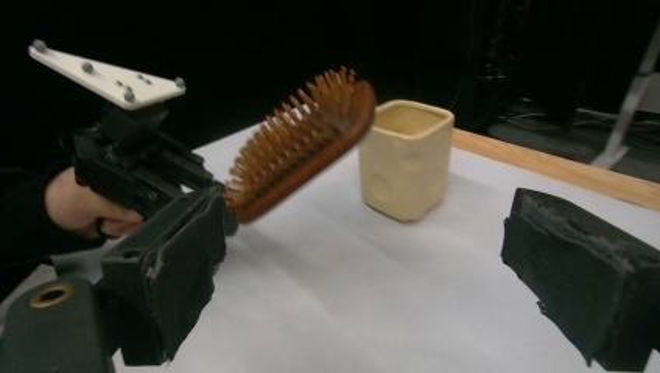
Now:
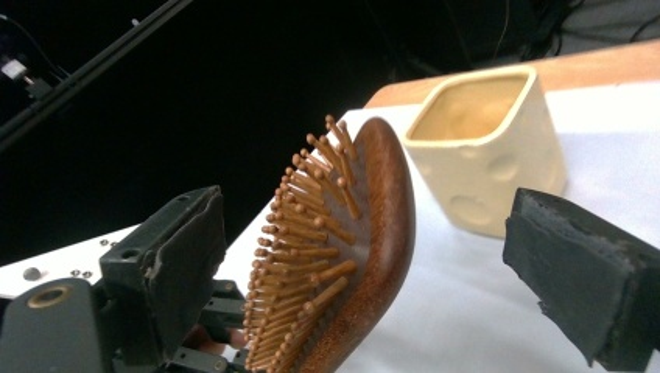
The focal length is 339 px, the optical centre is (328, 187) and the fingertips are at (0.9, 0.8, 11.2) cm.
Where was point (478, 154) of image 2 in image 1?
[402, 146]
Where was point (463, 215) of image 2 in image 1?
[374, 190]
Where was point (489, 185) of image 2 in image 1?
[400, 171]
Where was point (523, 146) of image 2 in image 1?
[429, 154]
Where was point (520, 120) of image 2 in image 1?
[433, 137]
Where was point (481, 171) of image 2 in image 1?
[399, 159]
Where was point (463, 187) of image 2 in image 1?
[383, 167]
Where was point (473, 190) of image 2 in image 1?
[389, 172]
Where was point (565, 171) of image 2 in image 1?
[444, 193]
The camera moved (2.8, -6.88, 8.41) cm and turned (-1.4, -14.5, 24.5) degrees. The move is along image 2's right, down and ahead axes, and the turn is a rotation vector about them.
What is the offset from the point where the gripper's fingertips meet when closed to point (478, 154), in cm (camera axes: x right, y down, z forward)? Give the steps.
In image 1: (402, 146)
Lens distortion: small
Without the rotation = (402, 146) rotated by (1.4, 14.5, -24.5) degrees = (468, 85)
Parallax in y = 85 − 154 = -69 px
Pixels from centre = 85 − 187 = -102 px
Depth = (focal length × move down − pixels from centre × move ahead) / parallax = (339 × (-6.88) − (-102) × 8.41) / (-69) = (-2332.32 − (-857.82)) / (-69) = -1474.5 / (-69) = 21.4 cm
Right of the camera = (x − centre x) × depth / focal length = (478 − 328) × 21.4 / 339 = 9.5 cm
Down from the camera = (y − centre y) × depth / focal length = (154 − 187) × 21.4 / 339 = -2.1 cm
Offset = (right, down, depth) − fingertips = (9.5, -2.1, 21.4) − (0.9, 0.8, 11.2) = (8.6, -2.9, 10.2) cm
Would closing now pinch that exact spot? no
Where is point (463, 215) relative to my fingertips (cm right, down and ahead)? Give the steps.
In image 1: (374, 190)
Lens distortion: small
Without the rotation = (374, 190) rotated by (1.4, 14.5, -24.5) degrees = (459, 142)
Parallax in y = 142 − 215 = -73 px
Pixels from centre = 142 − 187 = -45 px
Depth = (focal length × move down − pixels from centre × move ahead) / parallax = (339 × (-6.88) − (-45) × 8.41) / (-73) = (-2332.32 − (-378.45)) / (-73) = -1953.87 / (-73) = 26.8 cm
Right of the camera = (x − centre x) × depth / focal length = (463 − 328) × 26.8 / 339 = 10.7 cm
Down from the camera = (y − centre y) × depth / focal length = (215 − 187) × 26.8 / 339 = 2.2 cm
Offset = (right, down, depth) − fingertips = (10.7, 2.2, 26.8) − (0.9, 0.8, 11.2) = (9.8, 1.4, 15.6) cm
Would closing now pinch that exact spot? no
